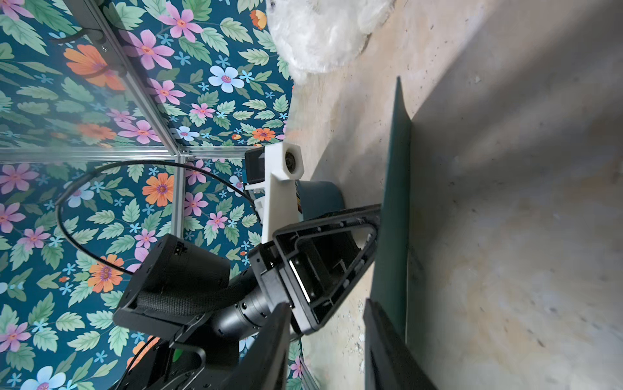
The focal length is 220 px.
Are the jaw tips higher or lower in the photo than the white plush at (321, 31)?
Lower.
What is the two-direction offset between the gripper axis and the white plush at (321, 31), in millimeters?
Left 1 mm, up 120 mm.
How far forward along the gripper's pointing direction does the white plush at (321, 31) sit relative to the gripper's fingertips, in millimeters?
Approx. 175 mm.
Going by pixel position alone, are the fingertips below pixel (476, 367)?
No.
